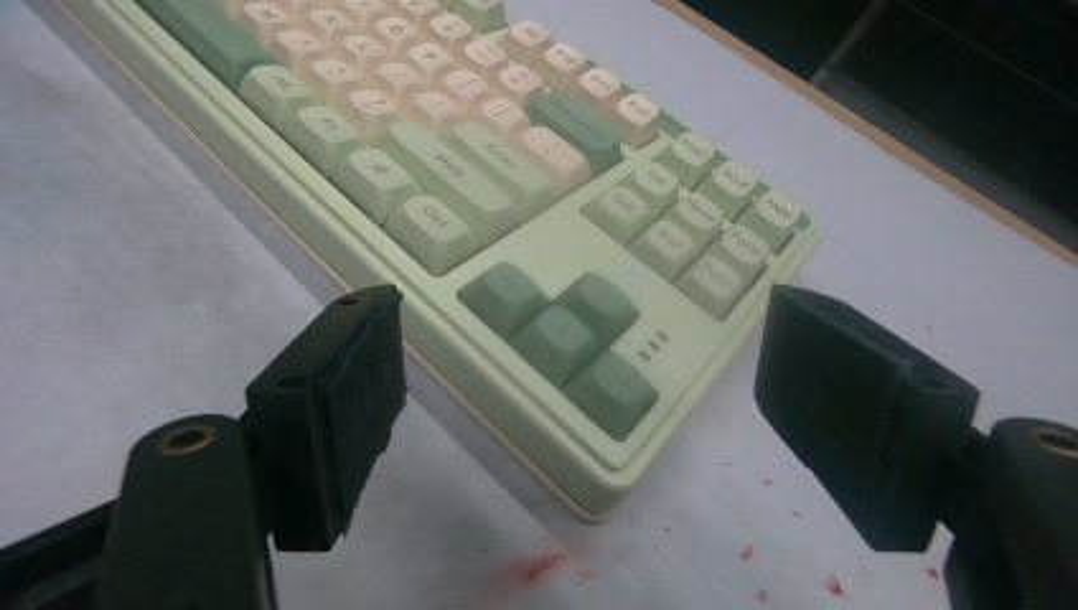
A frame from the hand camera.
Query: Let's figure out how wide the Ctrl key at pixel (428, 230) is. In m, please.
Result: 0.021 m.
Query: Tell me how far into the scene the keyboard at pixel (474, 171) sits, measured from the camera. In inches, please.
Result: 6.8 in.
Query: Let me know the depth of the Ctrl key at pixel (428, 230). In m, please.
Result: 0.152 m.
